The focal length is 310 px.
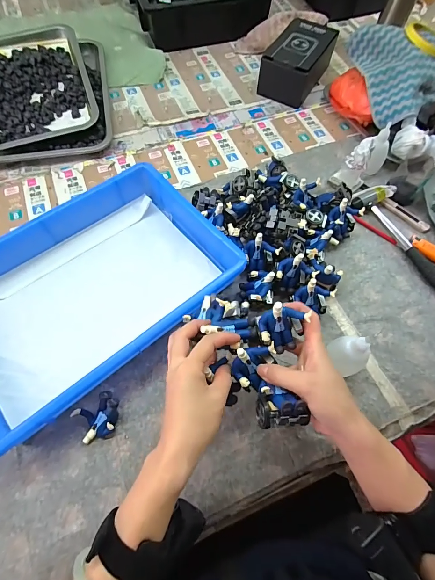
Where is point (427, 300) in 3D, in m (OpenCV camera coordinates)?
(0.316, 0.017, 0.466)

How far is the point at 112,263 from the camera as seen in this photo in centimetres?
48.8

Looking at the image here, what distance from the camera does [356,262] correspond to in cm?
49.1

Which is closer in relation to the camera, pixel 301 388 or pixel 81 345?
pixel 301 388

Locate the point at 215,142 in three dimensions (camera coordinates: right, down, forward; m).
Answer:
(-0.004, -0.289, 0.609)

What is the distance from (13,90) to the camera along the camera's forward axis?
0.61m

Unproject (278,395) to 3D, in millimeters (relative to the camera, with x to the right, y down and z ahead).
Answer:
(59, 103, 303)

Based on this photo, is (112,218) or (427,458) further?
(427,458)

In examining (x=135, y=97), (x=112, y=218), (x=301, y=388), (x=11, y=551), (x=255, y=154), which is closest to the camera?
(x=301, y=388)

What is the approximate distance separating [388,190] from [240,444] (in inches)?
18.50

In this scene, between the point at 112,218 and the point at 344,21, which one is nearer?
the point at 112,218

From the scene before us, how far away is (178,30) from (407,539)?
0.96 metres

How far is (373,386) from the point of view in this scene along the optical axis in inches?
15.91

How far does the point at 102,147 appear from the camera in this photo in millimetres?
584

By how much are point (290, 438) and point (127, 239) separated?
1.215ft

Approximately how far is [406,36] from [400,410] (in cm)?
64.0

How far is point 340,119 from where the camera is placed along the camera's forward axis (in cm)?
64.7

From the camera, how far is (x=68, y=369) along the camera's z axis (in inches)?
16.90

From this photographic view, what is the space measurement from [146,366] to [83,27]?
85.0 cm

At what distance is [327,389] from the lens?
0.29m

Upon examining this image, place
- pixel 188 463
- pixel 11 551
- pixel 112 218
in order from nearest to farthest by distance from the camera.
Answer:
1. pixel 188 463
2. pixel 11 551
3. pixel 112 218

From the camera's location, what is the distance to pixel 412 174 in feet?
1.87

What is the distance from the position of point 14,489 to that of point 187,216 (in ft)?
1.32
